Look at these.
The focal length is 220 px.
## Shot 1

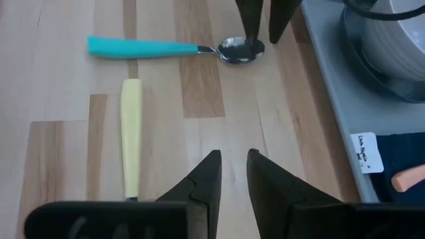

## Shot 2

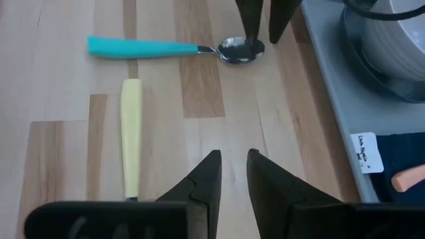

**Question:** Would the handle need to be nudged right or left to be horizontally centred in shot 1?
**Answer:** right

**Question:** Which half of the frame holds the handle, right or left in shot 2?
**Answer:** left

